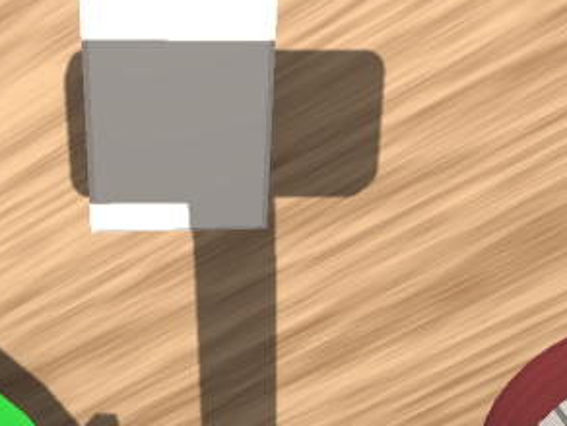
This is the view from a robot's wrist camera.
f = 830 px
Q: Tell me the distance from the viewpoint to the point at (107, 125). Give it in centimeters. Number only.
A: 13.9
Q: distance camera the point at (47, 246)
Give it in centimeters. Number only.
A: 16.5
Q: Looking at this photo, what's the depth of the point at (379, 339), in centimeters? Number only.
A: 18.8
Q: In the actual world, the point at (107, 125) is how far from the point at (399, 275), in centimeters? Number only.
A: 7.4
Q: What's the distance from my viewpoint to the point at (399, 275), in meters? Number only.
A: 0.181
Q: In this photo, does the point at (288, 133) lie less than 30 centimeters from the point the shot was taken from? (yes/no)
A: yes
